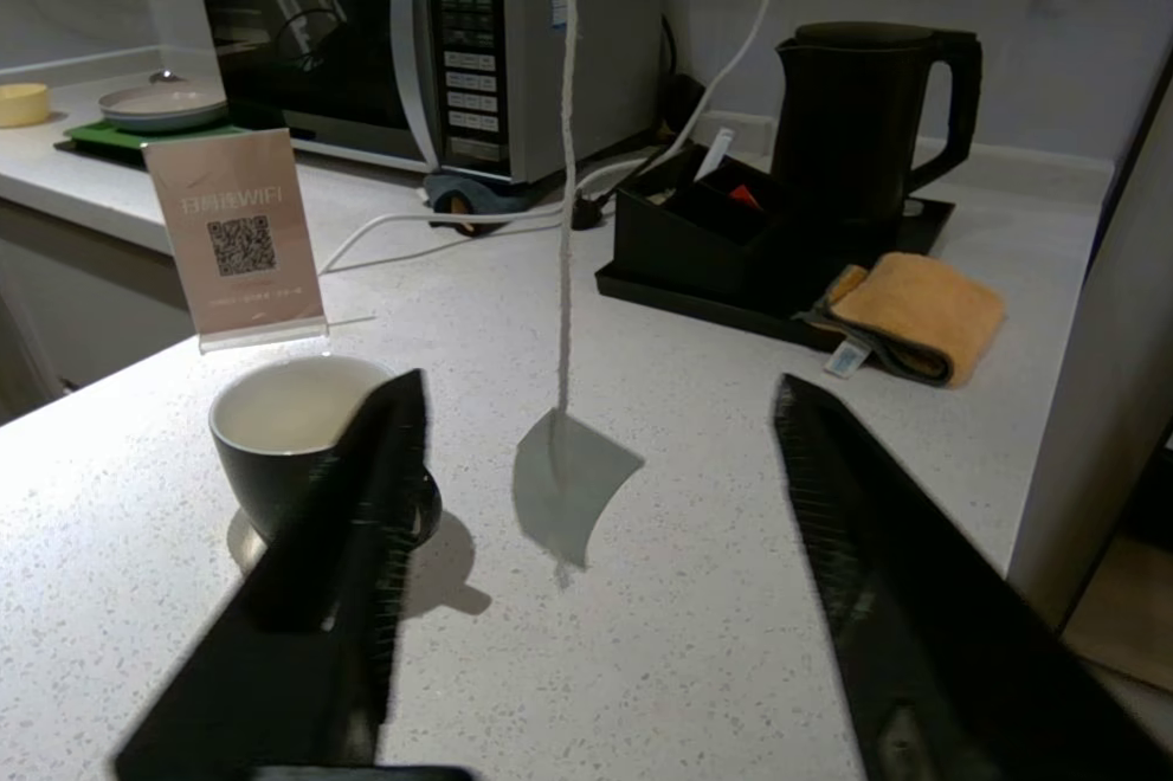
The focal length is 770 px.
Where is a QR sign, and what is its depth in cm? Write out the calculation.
Location: (238, 234)
Opposite edges: (213, 250), (272, 241)
Size in pixels = sqrt((272 - 213)^2 + (250 - 241)^2) = 60 px
True size: about 4.3 cm
Distance = focal length * true size / size in pixels = 770 * 4.3 / 60 = 55.2 cm
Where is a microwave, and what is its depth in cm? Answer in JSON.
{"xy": [407, 84], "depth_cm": 80.4}
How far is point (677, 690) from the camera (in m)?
0.35
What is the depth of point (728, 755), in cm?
32.6
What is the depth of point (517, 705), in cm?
34.6
